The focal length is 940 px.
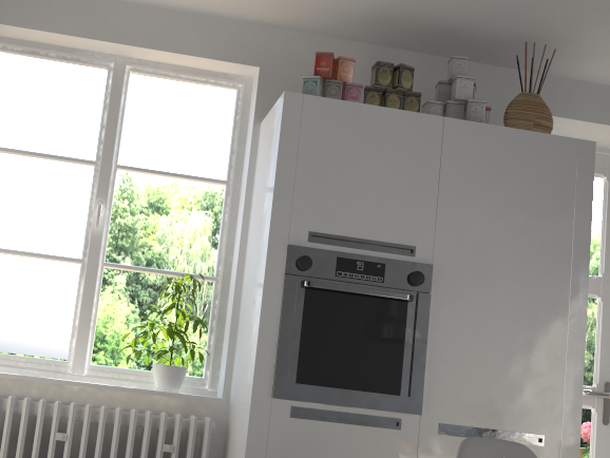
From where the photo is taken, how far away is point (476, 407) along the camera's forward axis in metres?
3.83

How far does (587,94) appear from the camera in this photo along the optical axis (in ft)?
15.6

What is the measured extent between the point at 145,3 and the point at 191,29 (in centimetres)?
24

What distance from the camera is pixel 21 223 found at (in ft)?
13.7

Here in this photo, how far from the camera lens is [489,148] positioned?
4.03 meters

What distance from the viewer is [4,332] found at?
409cm

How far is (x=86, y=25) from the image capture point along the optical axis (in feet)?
13.8

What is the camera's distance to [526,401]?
153 inches

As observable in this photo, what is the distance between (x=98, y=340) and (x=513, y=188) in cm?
940

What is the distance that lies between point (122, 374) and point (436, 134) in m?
1.73

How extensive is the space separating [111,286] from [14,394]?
351 inches

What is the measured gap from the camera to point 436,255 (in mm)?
3892

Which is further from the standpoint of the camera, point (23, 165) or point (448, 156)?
point (23, 165)

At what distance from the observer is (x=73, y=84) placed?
435 cm

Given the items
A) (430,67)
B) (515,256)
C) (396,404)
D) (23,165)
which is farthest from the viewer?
(430,67)

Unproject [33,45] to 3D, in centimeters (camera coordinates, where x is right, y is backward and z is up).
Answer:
(-127, -429, 86)

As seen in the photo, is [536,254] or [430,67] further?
[430,67]

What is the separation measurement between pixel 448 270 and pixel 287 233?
0.68 metres

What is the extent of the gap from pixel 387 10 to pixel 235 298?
1429 mm

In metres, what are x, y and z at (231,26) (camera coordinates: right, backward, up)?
(-0.34, -4.38, 0.94)

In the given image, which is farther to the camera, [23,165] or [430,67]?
[430,67]

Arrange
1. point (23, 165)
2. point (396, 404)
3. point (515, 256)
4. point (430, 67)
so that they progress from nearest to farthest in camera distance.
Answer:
1. point (396, 404)
2. point (515, 256)
3. point (23, 165)
4. point (430, 67)

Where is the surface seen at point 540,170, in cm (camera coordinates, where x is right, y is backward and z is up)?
(99, -406, 25)
